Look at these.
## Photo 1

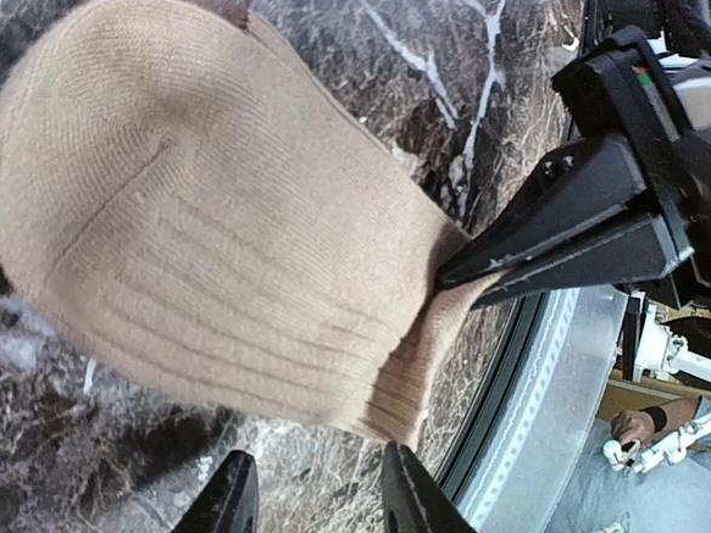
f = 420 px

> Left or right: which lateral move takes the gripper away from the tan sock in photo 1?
right
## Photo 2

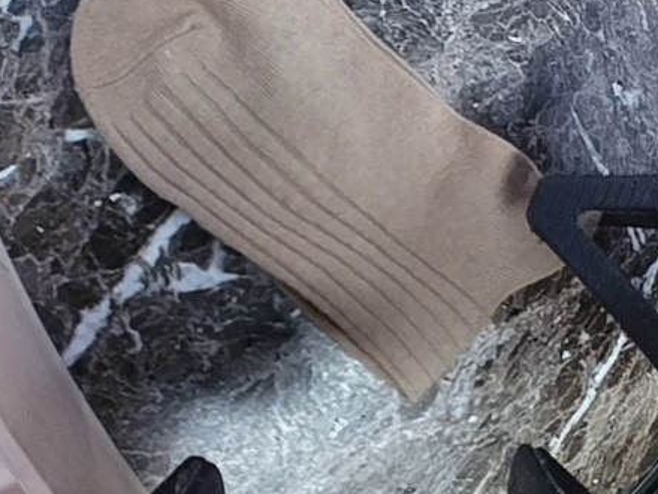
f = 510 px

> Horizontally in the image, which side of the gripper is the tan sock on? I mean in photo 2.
left
